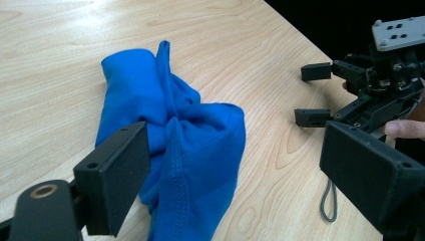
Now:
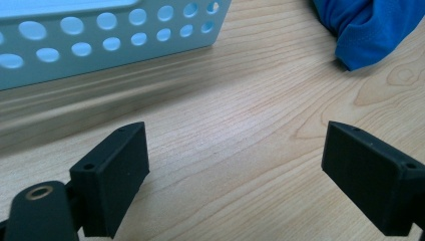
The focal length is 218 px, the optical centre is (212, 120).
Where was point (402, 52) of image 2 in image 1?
[243, 180]
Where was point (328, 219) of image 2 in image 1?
out of view
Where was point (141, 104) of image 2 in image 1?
out of view
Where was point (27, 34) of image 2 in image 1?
out of view
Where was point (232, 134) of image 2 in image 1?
out of view
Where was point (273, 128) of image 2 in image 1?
out of view
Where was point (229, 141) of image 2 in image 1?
out of view
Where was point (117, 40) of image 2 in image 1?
out of view
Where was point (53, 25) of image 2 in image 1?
out of view
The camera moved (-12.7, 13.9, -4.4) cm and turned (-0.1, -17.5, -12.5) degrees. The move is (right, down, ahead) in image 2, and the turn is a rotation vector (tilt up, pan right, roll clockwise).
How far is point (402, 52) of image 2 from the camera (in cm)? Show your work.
In image 1: (243, 180)
Lens distortion: small
Corrected for the turn = (243, 180) rotated by (0.1, 17.5, 12.5) degrees = (300, 198)
Parallax in y = 198 - 52 = 146 px
Pixels from centre = 198 - 120 = 78 px
Depth = (focal length * move down - pixels from centre * move ahead) / parallax = (218 * 13.9 - 78 * (-4.4)) / 146 = (3030.2 - (-343.2)) / 146 = 3373.4 / 146 = 23.1 cm
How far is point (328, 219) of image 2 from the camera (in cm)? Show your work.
In image 1: out of view, so can't triangulate
Depth by eye: about 12.7 cm
